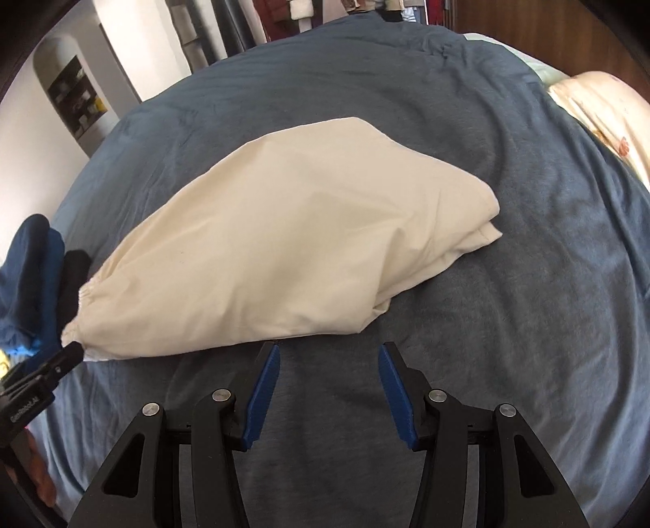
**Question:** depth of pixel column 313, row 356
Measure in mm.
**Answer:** 149

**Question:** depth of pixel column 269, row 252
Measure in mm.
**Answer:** 142

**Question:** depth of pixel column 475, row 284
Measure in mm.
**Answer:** 151

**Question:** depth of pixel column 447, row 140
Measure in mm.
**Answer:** 224

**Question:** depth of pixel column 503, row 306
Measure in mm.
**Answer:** 140

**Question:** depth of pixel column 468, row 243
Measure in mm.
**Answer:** 152

